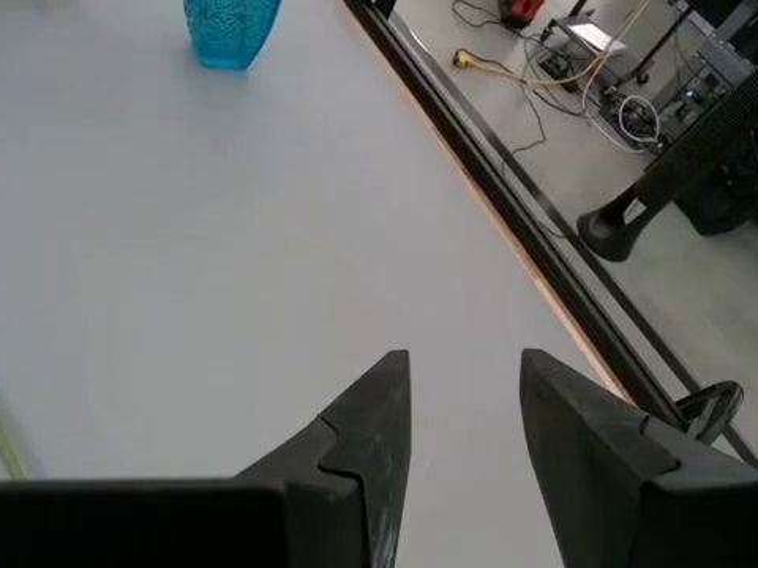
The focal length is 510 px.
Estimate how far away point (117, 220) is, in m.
0.344
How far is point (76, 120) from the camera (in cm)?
37.4
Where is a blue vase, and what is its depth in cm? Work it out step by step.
Position in the image: (229, 24)
Opposite edges: (190, 34), (267, 34)
Apparent size = 267 - 190 = 77 px
Real size ≈ 6.4 cm
Depth = focal length * real size / apparent size = 510 * 6.4 / 77 = 42.4 cm
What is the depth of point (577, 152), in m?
2.788
